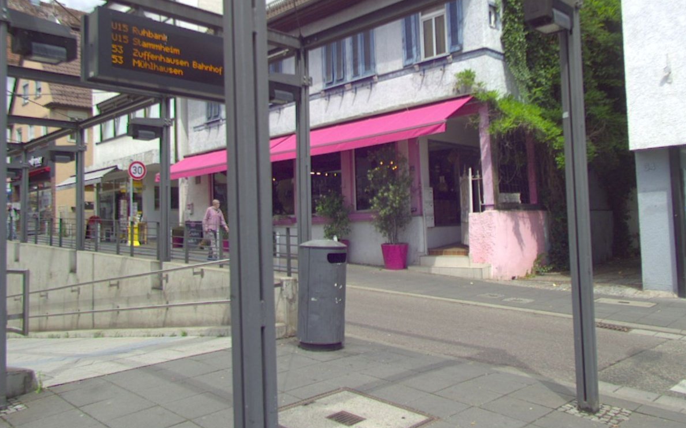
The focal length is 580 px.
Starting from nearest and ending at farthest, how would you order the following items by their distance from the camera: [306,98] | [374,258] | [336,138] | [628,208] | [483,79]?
[306,98] → [483,79] → [336,138] → [374,258] → [628,208]

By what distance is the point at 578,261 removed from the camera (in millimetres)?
4040

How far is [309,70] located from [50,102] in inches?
1103

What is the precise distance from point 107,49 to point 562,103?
3.49 m

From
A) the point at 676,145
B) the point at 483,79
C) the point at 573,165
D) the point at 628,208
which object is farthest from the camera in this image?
the point at 628,208

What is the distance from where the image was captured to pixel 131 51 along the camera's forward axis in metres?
4.66

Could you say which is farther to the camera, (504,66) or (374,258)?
(374,258)

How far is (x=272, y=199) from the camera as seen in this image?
17971 millimetres

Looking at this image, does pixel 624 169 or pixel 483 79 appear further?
pixel 624 169

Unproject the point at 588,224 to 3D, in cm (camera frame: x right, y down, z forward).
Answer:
(174, 7, 404)

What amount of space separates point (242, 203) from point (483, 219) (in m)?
9.07

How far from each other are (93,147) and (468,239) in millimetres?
20234

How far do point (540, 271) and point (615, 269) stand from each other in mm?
1570

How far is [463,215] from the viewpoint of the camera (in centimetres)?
1398

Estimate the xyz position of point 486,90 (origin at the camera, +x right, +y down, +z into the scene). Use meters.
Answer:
(3.10, -2.61, 12.33)

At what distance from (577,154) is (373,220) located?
10.4m

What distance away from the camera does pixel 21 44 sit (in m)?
4.27

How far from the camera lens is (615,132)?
13.0 m

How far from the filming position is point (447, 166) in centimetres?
1740

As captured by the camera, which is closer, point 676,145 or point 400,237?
point 676,145

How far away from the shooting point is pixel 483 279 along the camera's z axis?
1160cm

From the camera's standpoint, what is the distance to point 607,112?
42.6 ft

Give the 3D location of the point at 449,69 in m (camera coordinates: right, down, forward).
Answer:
(2.44, -3.22, 13.04)
